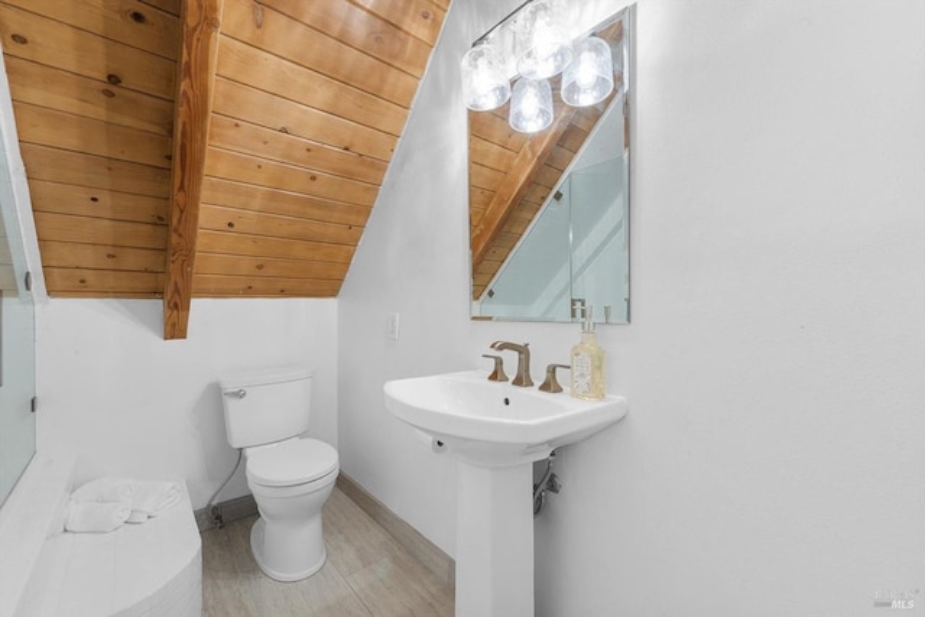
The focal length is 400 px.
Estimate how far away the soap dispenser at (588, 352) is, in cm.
104.9
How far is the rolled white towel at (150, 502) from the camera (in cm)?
160.9
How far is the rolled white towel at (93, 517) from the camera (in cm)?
144.3
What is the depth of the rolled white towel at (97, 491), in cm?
162.9
